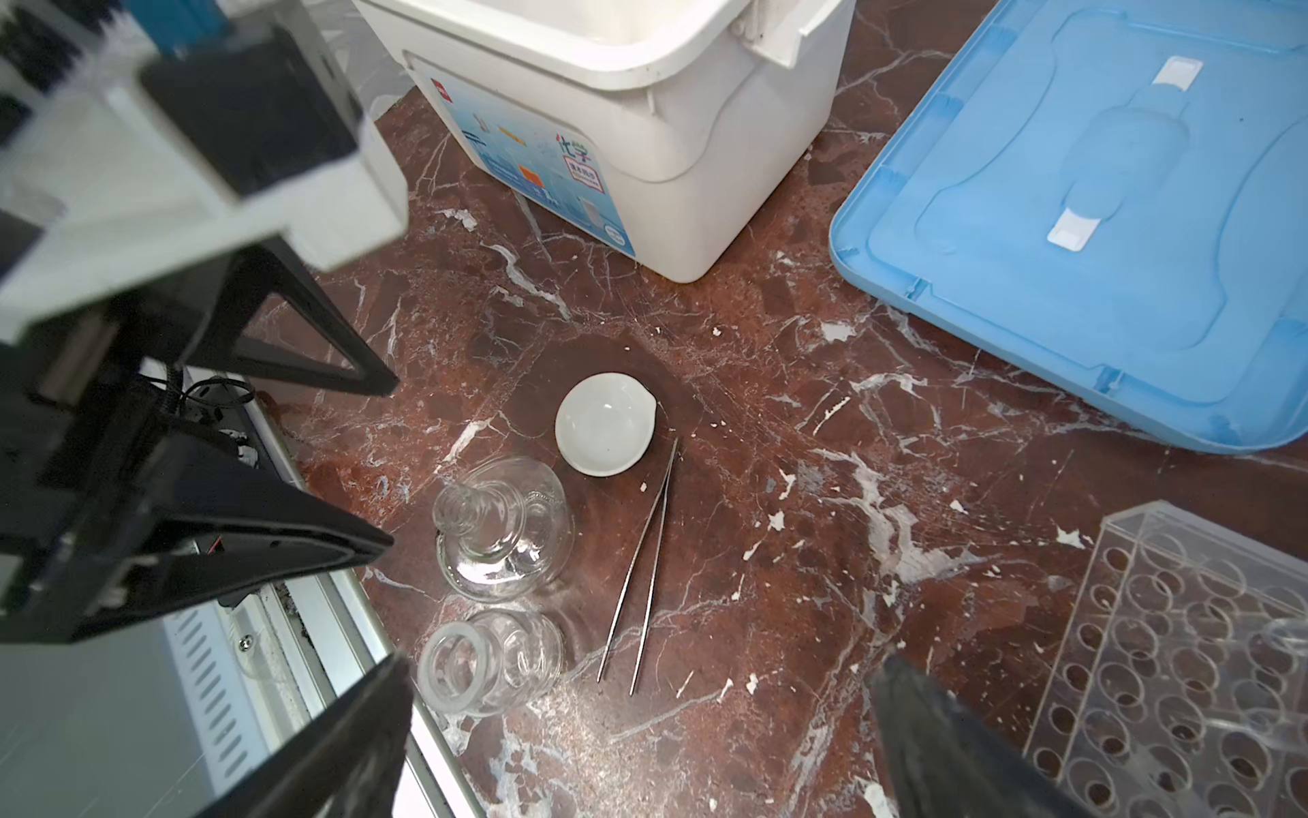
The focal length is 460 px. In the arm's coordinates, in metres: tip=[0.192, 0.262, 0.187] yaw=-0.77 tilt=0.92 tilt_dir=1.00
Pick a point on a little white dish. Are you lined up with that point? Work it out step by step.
Little white dish: pixel (606, 410)
Spot straight below the gripper: (714, 651)
Error right in the picture ≈ -0.058 m
Error up in the picture ≈ 0.135 m
Picture right, in the arm's axes = (cos(yaw), sin(yaw)) = (cos(-0.77), sin(-0.77)) = (0.718, -0.696)
Picture up, in the arm's axes = (-sin(yaw), cos(yaw)) = (0.696, 0.718)
Move = error right × picture right + error up × picture up = -0.058 × (0.718, -0.696) + 0.135 × (0.696, 0.718) = (0.052, 0.137) m
Goal = tip + move = (0.192, 0.262) + (0.052, 0.137) = (0.244, 0.399) m
Distance to move = √(0.052² + 0.137²) = 0.147 m
Lined up (within 0.02 m)? 0.147 ≥ 0.02, so no
